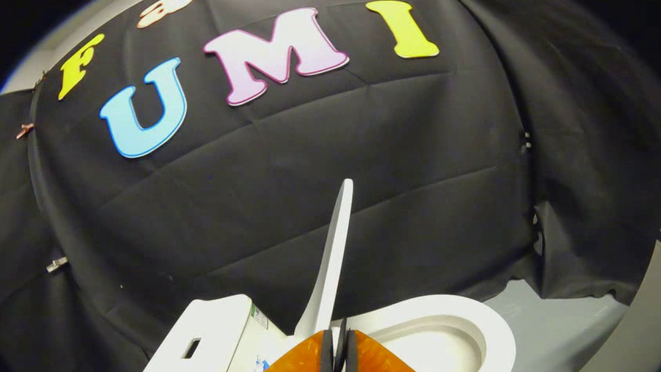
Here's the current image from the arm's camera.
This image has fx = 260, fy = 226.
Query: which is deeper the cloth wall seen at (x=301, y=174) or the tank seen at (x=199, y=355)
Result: The cloth wall
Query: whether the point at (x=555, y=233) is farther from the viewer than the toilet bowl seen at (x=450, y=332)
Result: Yes
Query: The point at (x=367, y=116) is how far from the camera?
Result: 72 cm
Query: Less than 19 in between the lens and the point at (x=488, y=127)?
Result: No
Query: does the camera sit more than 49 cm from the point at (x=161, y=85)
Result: Yes
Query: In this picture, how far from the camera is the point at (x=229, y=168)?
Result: 70 cm
